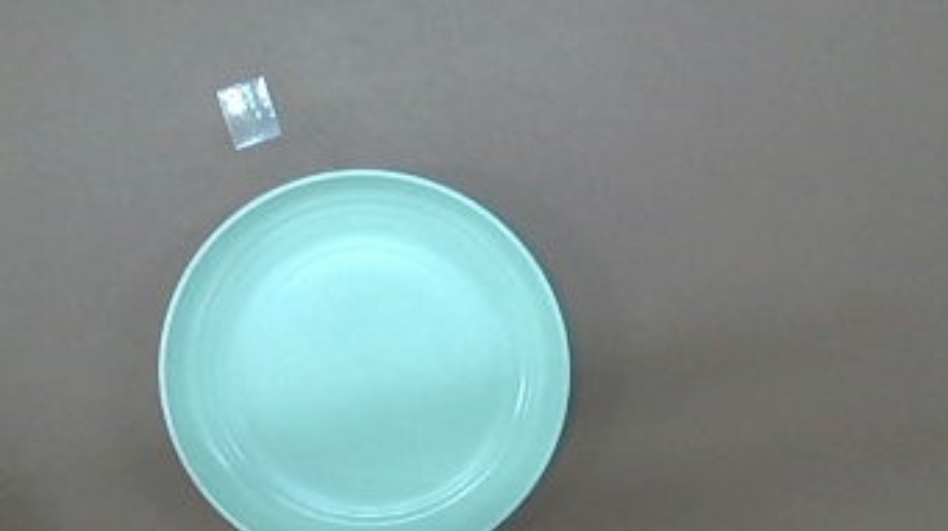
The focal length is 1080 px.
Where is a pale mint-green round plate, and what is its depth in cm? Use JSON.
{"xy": [362, 340], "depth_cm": 54.0}
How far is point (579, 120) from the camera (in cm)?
53.0
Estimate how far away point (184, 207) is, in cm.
53.2
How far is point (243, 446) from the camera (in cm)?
54.1
